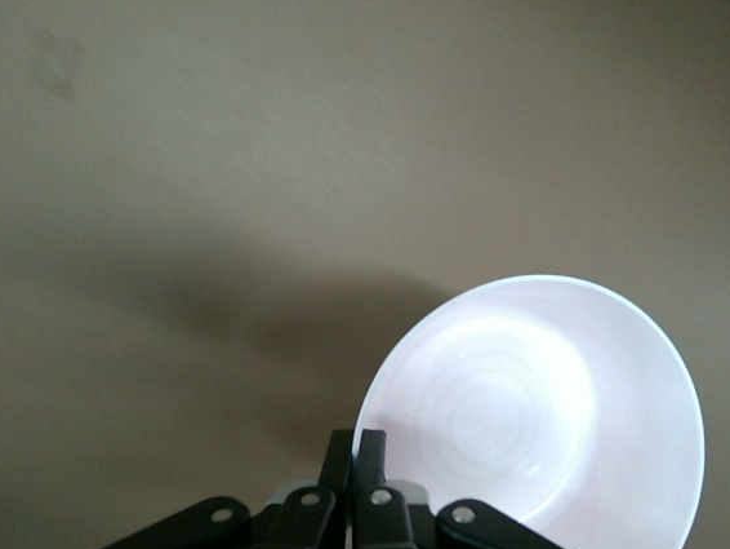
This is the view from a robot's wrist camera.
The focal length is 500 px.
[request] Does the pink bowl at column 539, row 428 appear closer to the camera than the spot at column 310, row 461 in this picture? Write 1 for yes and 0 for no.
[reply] 1
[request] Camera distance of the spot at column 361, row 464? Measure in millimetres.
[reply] Around 137 mm.
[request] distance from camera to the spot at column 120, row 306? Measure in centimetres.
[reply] 26.4 cm from the camera.
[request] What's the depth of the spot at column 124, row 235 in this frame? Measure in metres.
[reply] 0.259 m, roughly.
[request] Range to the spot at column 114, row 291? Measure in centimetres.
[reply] Depth: 26.3 cm.
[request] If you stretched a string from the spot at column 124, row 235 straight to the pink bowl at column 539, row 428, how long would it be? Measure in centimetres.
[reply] Just about 21.7 cm.
